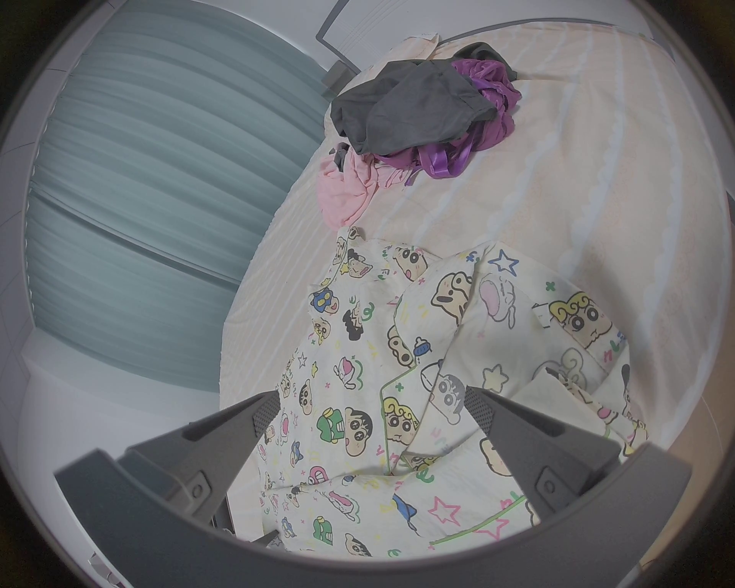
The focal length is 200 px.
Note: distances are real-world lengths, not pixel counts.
distance from point (216, 274) to point (324, 426) is roughly 159.2 cm
distance from point (346, 254) to point (408, 233) is roughly 11.7 cm
distance from point (214, 304) to point (482, 452) is roughly 188.7 cm
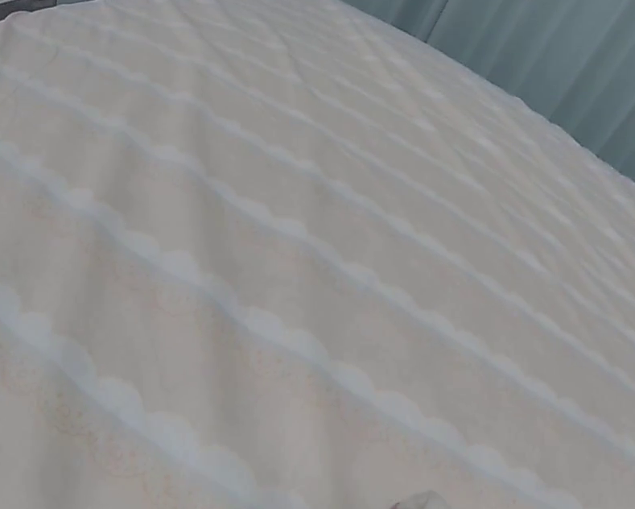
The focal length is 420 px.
distance from point (225, 330) to point (608, 160) is roughly 128.2 cm
distance from point (377, 291) to point (398, 455) is roughly 11.2 cm
distance from point (344, 16) to point (461, 304) is roughly 78.6 cm
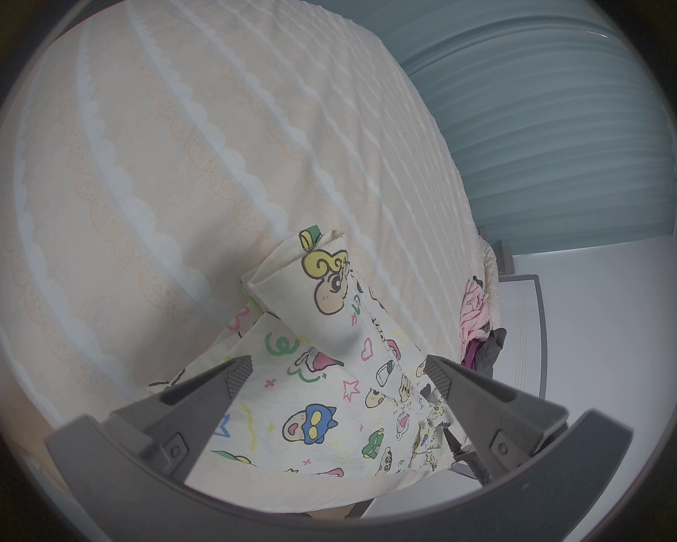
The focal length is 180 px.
distance from point (404, 246) to point (495, 231) is roughly 174.0 cm
distance from point (403, 355) to point (318, 295) is roughly 20.1 cm
distance from point (325, 201) to point (364, 177) is roughly 8.5 cm
